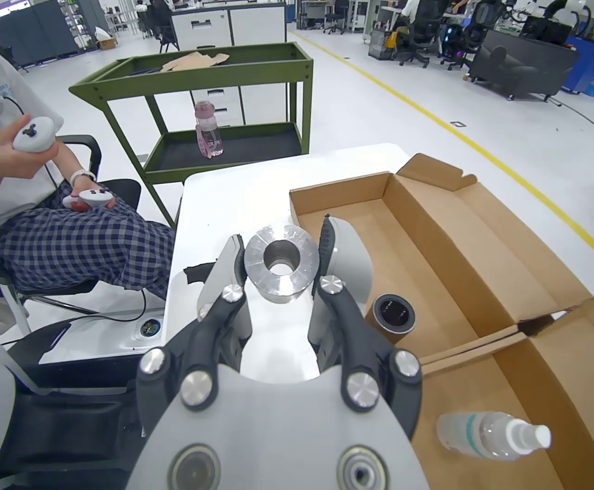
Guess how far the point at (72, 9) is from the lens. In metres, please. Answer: 3.7
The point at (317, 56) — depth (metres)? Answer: 3.7
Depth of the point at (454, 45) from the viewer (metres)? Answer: 3.0
